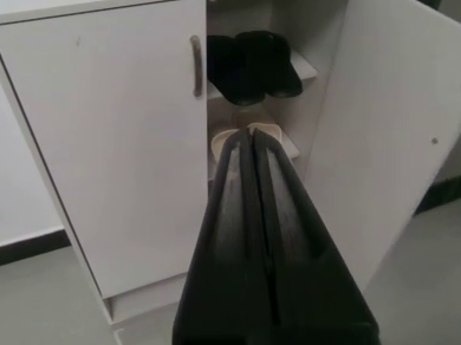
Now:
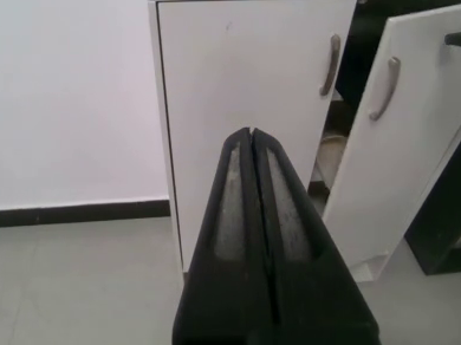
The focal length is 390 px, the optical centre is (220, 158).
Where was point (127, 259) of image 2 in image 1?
[43, 299]
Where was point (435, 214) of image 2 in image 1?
hidden
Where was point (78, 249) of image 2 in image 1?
out of view
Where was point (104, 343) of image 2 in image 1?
out of view
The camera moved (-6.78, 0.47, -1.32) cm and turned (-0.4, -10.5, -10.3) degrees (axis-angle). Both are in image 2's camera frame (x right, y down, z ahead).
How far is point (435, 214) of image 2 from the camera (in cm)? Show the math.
In image 1: hidden, so can't triangulate
Estimated depth ≈ 102.3 cm
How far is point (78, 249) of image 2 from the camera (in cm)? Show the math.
In image 1: out of view, so can't triangulate
Estimated depth ≈ 113.0 cm
